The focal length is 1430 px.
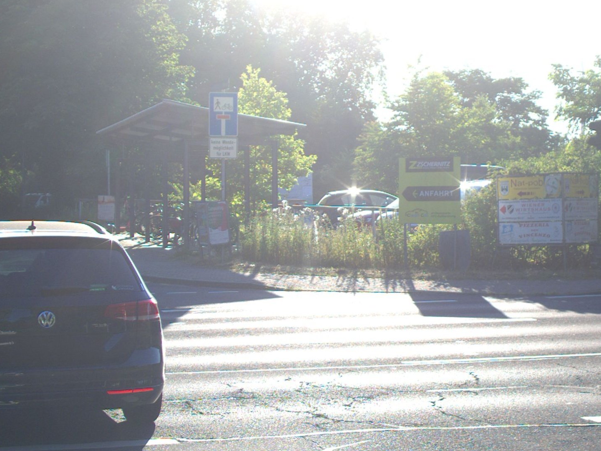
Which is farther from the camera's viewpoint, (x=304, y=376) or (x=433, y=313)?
(x=433, y=313)

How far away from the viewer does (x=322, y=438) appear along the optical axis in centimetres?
1001

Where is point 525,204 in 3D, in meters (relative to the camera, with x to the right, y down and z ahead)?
(4.23, -0.40, 26.86)

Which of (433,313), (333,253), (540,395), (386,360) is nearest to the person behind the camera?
(540,395)

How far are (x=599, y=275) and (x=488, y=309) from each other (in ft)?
20.7

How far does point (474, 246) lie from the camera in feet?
88.1

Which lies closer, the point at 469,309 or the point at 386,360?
the point at 386,360

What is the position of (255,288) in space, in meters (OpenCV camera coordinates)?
(-0.77, 1.09, 24.68)

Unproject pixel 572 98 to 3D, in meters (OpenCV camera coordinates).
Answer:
(5.59, -2.59, 29.33)

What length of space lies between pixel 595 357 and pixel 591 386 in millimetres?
2375

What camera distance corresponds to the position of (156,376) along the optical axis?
9.03 m

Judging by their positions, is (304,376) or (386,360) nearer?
(304,376)

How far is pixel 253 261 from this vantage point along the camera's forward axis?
1232 inches

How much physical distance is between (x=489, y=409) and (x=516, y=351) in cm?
428

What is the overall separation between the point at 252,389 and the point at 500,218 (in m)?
15.5

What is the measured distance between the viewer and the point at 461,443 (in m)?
9.76

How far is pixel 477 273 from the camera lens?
87.4 ft

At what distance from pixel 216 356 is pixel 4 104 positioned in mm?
56484

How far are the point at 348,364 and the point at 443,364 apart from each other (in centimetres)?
96

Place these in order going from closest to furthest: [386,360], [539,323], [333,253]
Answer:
[386,360], [539,323], [333,253]

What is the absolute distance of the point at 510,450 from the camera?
9.38m

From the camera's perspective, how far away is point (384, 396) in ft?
40.1

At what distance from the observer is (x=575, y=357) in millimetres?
14966
